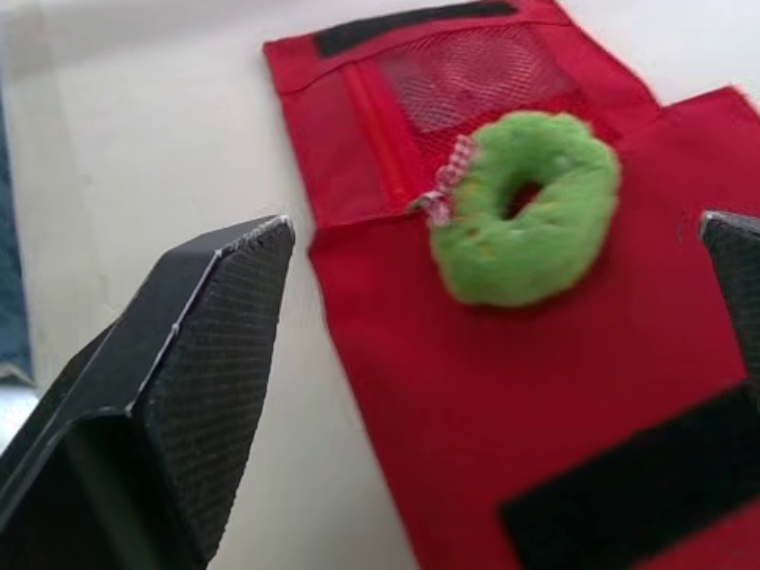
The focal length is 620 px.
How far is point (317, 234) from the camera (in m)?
0.25
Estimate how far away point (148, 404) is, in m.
0.06
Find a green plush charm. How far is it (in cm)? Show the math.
Pixel: (501, 256)
Endpoints: (458, 183), (600, 246)
Apparent size = √((600 − 458)² + (246 − 183)²) = 155 px
True size ≈ 5.3 cm
Distance = focal length × true size ÷ apparent size = 620 × 5.3 ÷ 155 = 21.2 cm
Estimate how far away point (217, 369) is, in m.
0.07
